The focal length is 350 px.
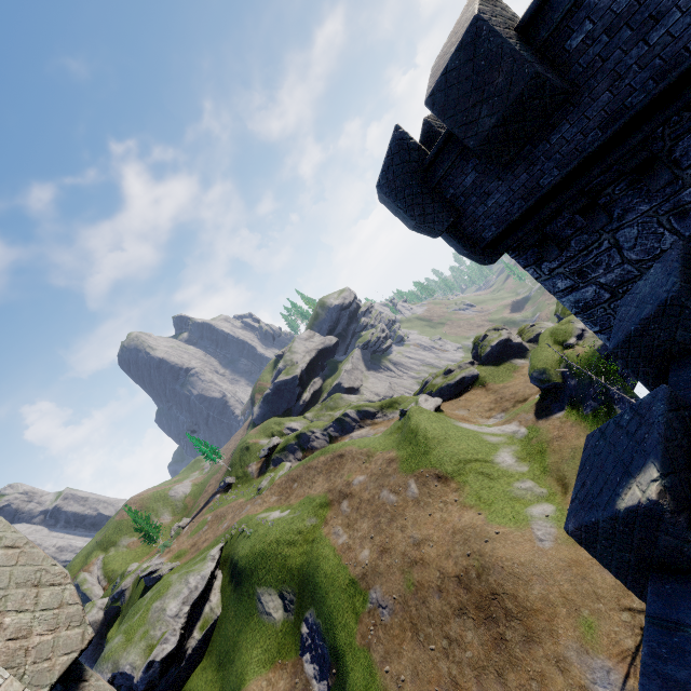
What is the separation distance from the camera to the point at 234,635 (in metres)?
30.0

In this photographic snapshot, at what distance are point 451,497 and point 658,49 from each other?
2563 cm

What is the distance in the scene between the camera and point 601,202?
251 inches

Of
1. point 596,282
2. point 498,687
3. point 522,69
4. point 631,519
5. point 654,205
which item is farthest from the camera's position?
point 498,687

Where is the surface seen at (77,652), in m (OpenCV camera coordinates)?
(-2.44, 2.79, 3.14)

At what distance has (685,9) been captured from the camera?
4227 mm

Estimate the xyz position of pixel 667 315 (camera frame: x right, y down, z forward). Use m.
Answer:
(4.25, -0.39, 4.55)

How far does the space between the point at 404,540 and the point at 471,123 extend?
83.5ft

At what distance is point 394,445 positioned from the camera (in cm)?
3450

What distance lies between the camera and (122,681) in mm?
29406

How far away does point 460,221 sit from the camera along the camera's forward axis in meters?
7.64

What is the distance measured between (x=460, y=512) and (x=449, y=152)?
23001 mm

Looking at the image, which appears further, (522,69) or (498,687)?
(498,687)

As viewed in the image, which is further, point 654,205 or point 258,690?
point 258,690

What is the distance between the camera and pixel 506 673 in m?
15.1

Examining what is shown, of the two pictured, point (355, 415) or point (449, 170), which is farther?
point (355, 415)

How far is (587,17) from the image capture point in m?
4.71

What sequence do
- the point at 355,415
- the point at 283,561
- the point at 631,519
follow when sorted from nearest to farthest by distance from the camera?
the point at 631,519 → the point at 283,561 → the point at 355,415

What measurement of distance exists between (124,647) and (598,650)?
37798 millimetres

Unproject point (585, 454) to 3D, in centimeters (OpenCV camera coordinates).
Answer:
(294, 133, 422)

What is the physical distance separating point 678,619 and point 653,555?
461mm

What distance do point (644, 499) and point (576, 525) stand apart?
3.27ft

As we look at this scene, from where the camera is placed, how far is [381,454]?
3488cm
